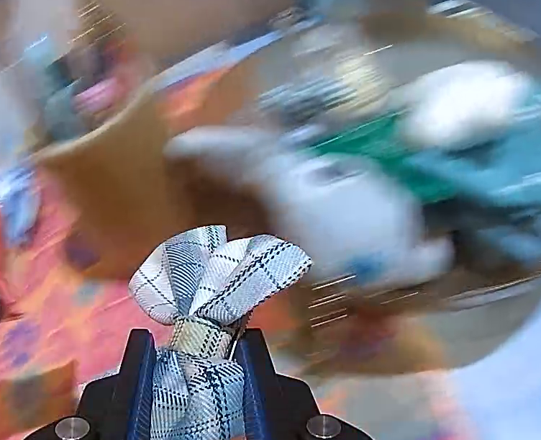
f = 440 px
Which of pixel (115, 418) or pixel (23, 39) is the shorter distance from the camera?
Pixel (115, 418), it seems.

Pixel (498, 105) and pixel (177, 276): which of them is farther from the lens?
That's pixel (498, 105).

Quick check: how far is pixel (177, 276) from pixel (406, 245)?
About 11.2 centimeters.

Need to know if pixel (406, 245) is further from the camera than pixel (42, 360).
nope

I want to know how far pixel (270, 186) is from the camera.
I'd say 21.0 centimeters.

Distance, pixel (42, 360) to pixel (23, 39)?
The distance is about 41.4 centimeters.

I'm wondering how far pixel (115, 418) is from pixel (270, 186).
Approximately 14.9 centimeters.

